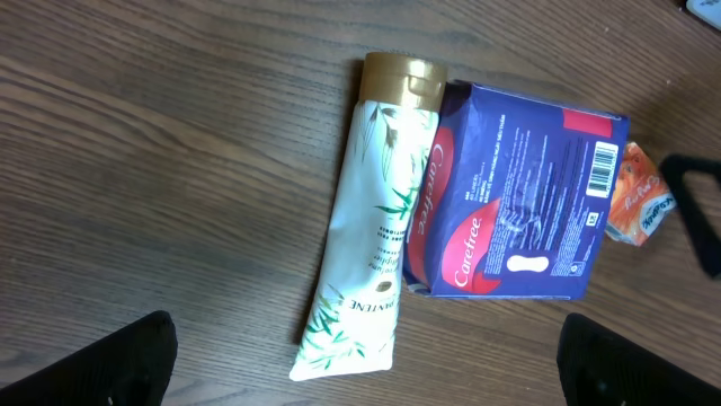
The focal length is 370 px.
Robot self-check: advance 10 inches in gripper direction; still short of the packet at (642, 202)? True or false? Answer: False.
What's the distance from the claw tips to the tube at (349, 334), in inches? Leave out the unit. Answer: 5.5
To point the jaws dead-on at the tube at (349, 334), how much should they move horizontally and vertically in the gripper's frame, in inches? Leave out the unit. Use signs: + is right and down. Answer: -0.3, 4.0
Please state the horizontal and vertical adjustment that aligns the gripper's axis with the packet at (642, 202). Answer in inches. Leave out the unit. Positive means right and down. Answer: 8.0, 1.6
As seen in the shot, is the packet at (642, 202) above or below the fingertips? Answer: Above.
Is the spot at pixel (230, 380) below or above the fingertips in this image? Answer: Below.
